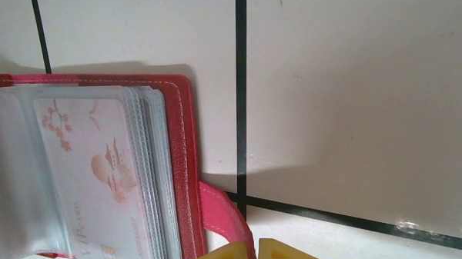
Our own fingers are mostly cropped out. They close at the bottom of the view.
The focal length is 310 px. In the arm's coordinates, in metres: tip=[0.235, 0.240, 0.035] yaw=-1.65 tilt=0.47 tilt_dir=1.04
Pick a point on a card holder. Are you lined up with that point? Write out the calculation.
Card holder: at (204, 207)
Spot straight below the gripper: (279, 220)
Offset right in the image ≈ -0.030 m
Offset up in the image ≈ 0.002 m
Image right, in the arm's axes = (cos(yaw), sin(yaw)) = (cos(-1.65), sin(-1.65)) = (-0.079, -0.997)
Image up, in the arm's axes = (-sin(yaw), cos(yaw)) = (0.997, -0.079)
Move = offset right × image right + offset up × image up = -0.030 × (-0.079, -0.997) + 0.002 × (0.997, -0.079) = (0.004, 0.030) m
New position = tip + move = (0.235, 0.240) + (0.004, 0.030) = (0.239, 0.270) m
Distance to move = √(0.004² + 0.030²) = 0.030 m
Lined up (within 0.02 m)? 0.030 ≥ 0.02, so no
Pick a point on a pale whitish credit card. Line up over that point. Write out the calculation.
Pale whitish credit card: at (85, 131)
Spot straight below the gripper: (279, 220)
Offset right in the image ≈ -0.076 m
Offset up in the image ≈ 0.033 m
Image right, in the arm's axes = (cos(yaw), sin(yaw)) = (cos(-1.65), sin(-1.65)) = (-0.079, -0.997)
Image up, in the arm's axes = (-sin(yaw), cos(yaw)) = (0.997, -0.079)
Move = offset right × image right + offset up × image up = -0.076 × (-0.079, -0.997) + 0.033 × (0.997, -0.079) = (0.039, 0.073) m
New position = tip + move = (0.235, 0.240) + (0.039, 0.073) = (0.274, 0.313) m
Distance to move = √(0.039² + 0.073²) = 0.083 m
Already lined up (within 0.02 m)? 0.083 ≥ 0.02, so no
